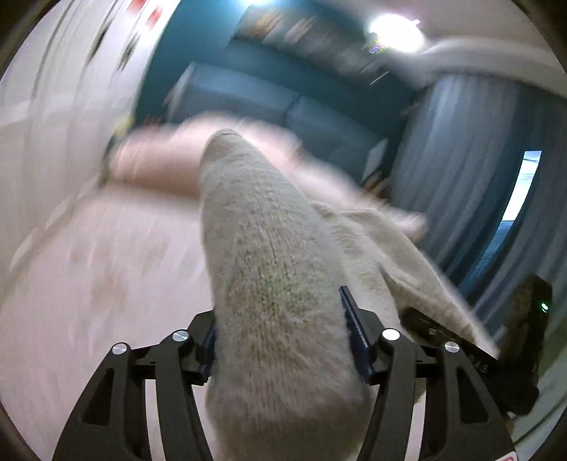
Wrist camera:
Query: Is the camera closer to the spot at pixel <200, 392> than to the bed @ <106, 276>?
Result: yes
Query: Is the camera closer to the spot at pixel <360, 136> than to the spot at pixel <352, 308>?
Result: no
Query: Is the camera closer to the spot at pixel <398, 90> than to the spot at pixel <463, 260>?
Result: no
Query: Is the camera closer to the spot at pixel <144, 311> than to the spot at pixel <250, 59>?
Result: yes
